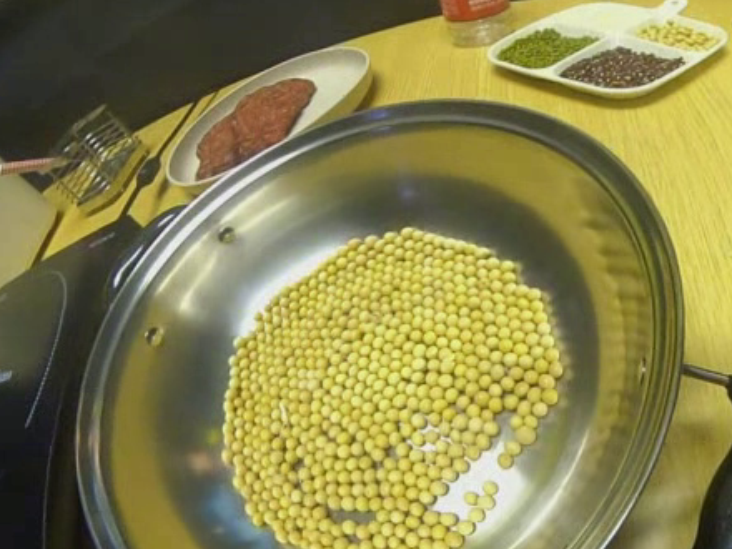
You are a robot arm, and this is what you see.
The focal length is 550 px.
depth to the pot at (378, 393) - 230 millimetres
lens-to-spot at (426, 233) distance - 273 millimetres
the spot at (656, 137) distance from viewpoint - 281 millimetres
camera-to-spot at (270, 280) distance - 301 millimetres
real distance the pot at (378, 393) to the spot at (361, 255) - 89 millimetres
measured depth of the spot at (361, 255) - 285 millimetres
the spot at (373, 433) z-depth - 219 millimetres
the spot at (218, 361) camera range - 287 millimetres
